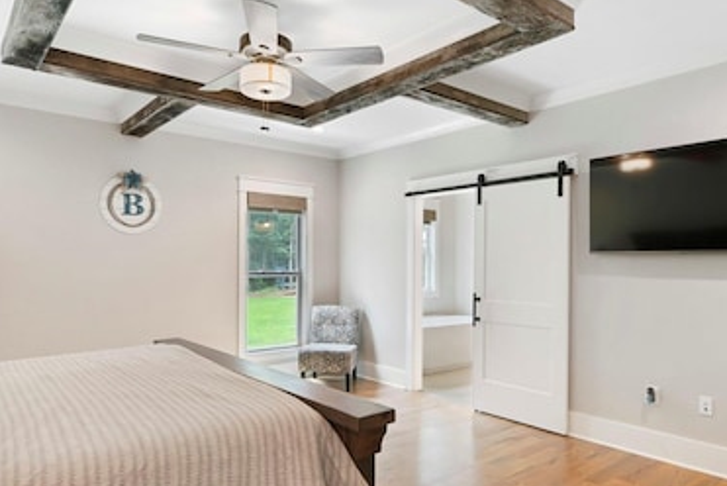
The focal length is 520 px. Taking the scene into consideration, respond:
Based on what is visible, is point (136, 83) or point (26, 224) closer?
point (136, 83)

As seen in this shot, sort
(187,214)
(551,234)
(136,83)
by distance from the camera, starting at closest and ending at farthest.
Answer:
(136,83) < (551,234) < (187,214)

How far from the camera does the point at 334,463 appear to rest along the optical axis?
1737 mm

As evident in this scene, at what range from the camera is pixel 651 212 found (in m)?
3.40

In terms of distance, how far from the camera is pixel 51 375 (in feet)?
7.43

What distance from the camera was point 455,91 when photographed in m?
3.59

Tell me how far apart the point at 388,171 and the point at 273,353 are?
2238 millimetres

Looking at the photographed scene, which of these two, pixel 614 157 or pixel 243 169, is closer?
pixel 614 157

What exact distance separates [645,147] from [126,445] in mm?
3473

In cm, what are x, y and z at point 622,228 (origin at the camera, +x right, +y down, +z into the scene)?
(173, -9, 354)

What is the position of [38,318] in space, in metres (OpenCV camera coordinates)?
(-2.52, 0.59, 4.00)

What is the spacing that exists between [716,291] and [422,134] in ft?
9.20

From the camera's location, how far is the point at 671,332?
131 inches

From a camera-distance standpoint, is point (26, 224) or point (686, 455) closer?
point (686, 455)

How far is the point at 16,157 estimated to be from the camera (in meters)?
3.99

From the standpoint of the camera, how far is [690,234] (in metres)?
3.21

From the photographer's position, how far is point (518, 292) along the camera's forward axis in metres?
4.17

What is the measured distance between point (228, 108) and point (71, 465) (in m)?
2.72

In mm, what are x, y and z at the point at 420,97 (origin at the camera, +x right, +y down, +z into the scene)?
(366, -938, 3488)

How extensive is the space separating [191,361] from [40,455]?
1.23 meters

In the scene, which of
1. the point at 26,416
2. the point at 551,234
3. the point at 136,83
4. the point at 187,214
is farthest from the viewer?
the point at 187,214

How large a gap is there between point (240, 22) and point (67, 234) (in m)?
2.43

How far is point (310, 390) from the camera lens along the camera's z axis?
2.01m
